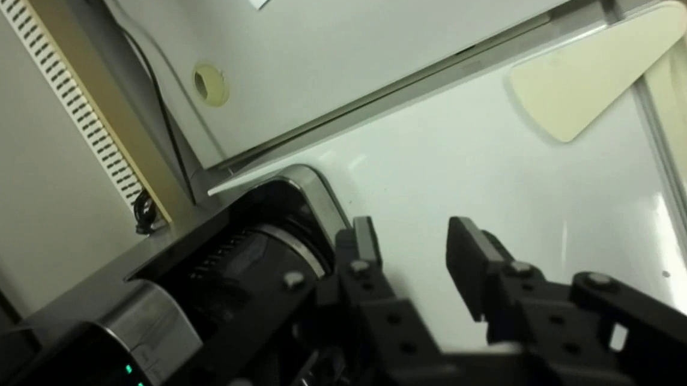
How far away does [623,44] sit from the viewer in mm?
323

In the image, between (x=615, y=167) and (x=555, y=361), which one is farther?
(x=615, y=167)

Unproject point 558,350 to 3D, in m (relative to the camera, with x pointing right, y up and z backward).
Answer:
(0.044, -0.032, -0.090)

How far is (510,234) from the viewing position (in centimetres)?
41.5

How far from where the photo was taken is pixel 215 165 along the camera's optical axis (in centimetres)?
61.3

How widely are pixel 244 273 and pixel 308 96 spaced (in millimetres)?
209

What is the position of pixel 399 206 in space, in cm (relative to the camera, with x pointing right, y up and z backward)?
(5.8, -1.4, -45.5)

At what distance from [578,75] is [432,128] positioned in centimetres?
12.2

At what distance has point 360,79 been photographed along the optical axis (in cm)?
45.9

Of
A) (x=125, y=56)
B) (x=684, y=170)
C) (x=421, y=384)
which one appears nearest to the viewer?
(x=421, y=384)

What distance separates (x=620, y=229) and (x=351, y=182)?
0.809 feet

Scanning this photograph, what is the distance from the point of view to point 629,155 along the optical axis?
1.153ft

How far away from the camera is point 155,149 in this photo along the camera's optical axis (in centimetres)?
59.4

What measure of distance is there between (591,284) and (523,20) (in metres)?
0.31

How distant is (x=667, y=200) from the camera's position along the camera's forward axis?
0.35 m

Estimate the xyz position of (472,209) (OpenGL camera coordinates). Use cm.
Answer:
(12.3, -1.6, -42.3)

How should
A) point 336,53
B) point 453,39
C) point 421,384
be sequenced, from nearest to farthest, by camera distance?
point 421,384
point 453,39
point 336,53

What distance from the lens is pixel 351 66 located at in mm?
457

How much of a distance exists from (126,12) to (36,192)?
11.00 inches

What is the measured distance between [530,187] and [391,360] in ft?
1.14

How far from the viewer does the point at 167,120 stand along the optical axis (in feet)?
1.97

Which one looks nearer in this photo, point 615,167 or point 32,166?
point 615,167

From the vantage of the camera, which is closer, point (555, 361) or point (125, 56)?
point (555, 361)
